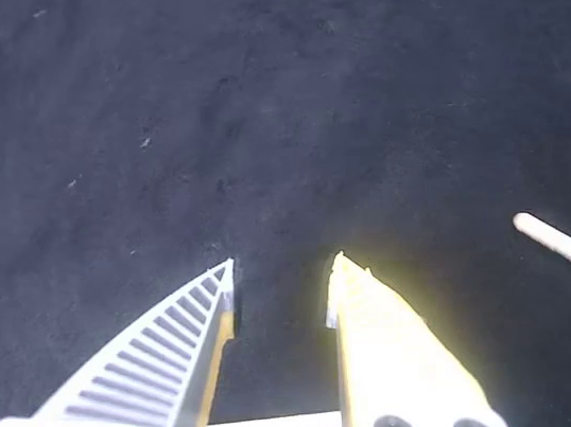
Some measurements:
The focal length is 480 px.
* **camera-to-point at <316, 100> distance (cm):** 16.1
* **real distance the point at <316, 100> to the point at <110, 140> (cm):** 7.0
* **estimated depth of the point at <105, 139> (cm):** 16.0
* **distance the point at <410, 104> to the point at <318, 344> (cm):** 8.6
